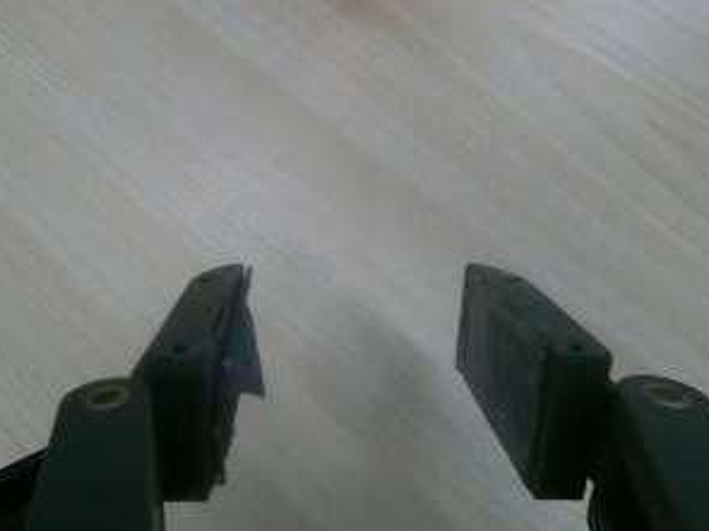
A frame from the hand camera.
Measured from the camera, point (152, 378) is 6.6cm away.
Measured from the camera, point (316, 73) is 15.7cm away.
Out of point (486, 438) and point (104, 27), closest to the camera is point (486, 438).
